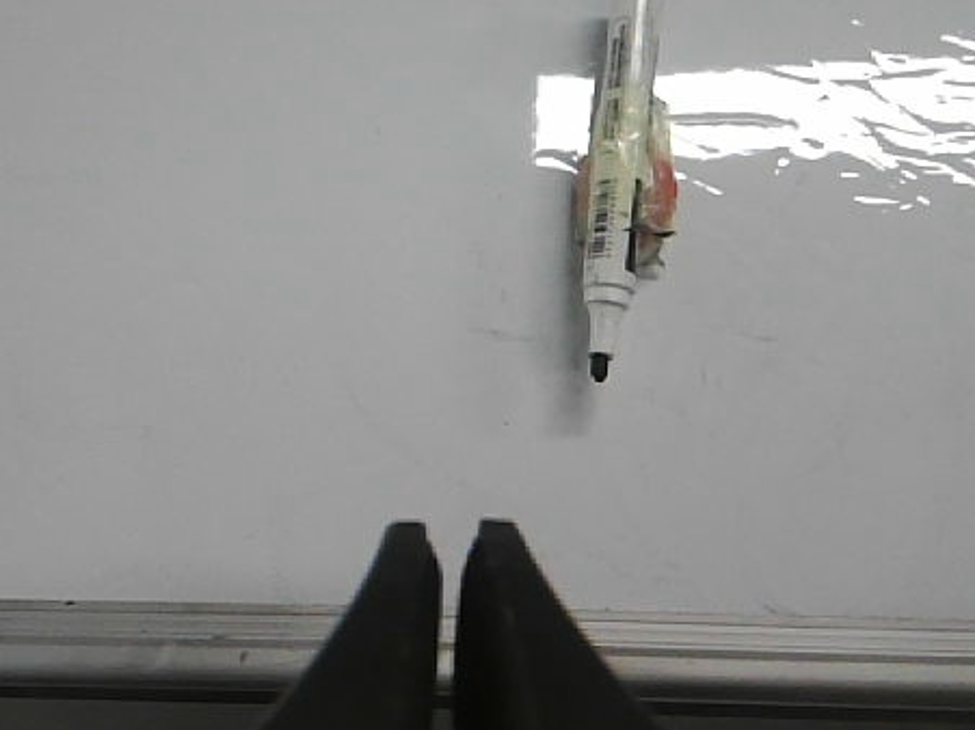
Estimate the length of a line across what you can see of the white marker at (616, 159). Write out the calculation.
True size ≈ 1.6 cm
Endpoints: (591, 158), (647, 162)
Size in the image = √((647 − 591)² + (162 − 158)²) = 56 px
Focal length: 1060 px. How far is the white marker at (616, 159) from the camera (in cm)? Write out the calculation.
Distance from the camera = focal length × true size ÷ size in the image = 1060 × 1.6 ÷ 56 = 30.3 cm
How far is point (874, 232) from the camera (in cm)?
32.1
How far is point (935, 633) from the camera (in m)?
0.285
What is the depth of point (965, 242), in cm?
32.0
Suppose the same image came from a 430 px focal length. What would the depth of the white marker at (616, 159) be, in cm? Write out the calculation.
Distance from the camera = focal length × true size ÷ size in the image = 430 × 1.6 ÷ 56 = 12.3 cm
